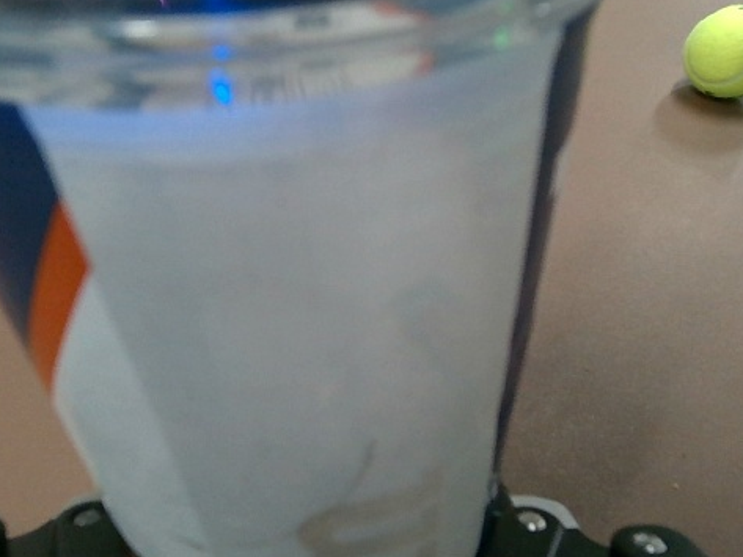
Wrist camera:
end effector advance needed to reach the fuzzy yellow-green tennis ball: 29.0 centimeters
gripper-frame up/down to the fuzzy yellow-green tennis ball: 18.7 centimeters up
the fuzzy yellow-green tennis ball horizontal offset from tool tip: 27.7 centimeters right
